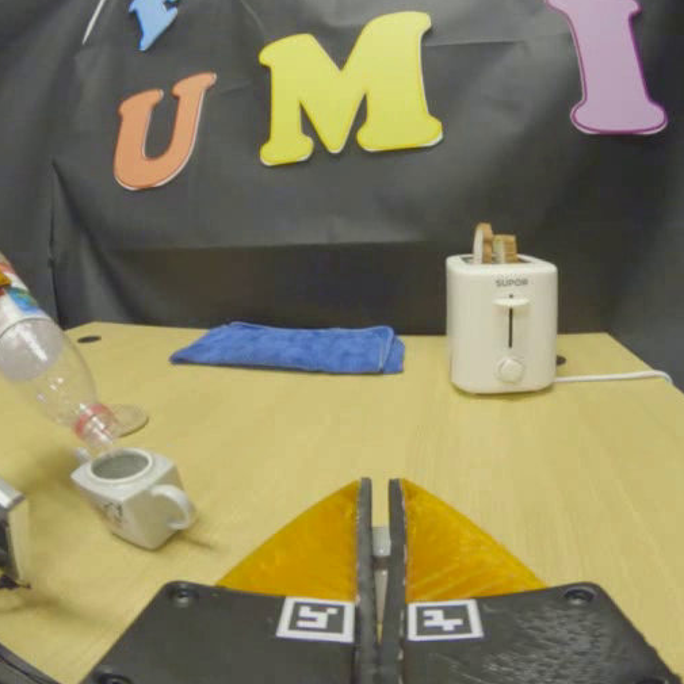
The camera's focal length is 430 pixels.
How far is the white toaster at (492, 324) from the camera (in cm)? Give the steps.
True span ~ 12.6 cm
Edge pixels: (446, 324), (556, 324)
Span in pixels = 556 - 446 = 110 px
Distance = focal length * true span / span in pixels = 430 * 12.6 / 110 = 49.3 cm
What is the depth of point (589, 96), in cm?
53.2
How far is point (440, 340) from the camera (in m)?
0.727
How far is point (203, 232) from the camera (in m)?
0.818
